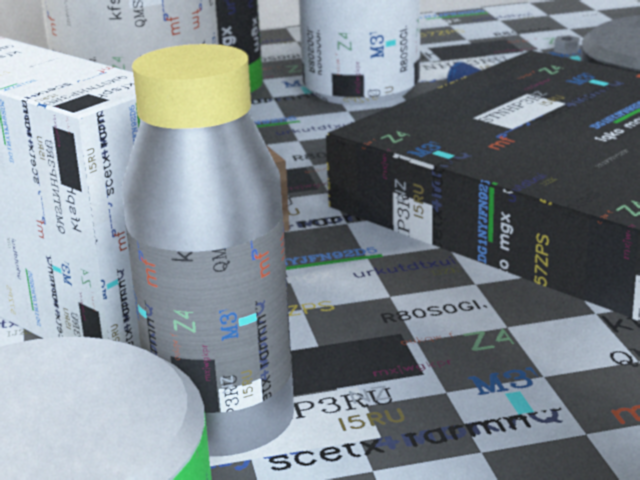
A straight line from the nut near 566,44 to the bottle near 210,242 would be 40.0 centimeters long.
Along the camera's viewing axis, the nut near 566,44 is 65.7 centimeters out.
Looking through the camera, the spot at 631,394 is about 35.8 centimeters away.
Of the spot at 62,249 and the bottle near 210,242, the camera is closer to the bottle near 210,242.
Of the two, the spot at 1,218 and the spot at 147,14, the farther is the spot at 147,14.
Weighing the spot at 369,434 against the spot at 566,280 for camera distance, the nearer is the spot at 369,434.
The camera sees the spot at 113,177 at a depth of 35.7 centimeters.
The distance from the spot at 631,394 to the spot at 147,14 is 25.9 centimeters.
